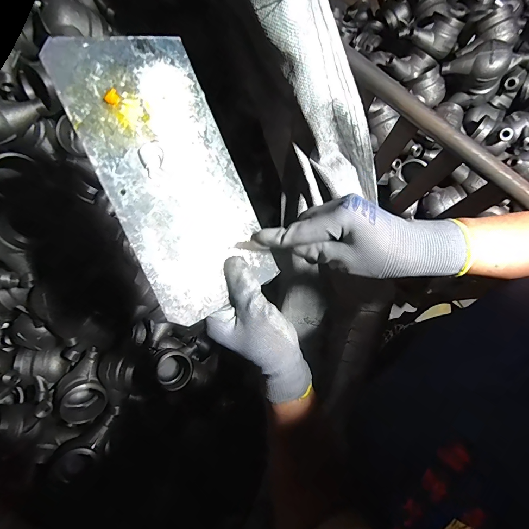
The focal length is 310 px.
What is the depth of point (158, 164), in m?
0.27
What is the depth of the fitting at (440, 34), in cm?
76.0
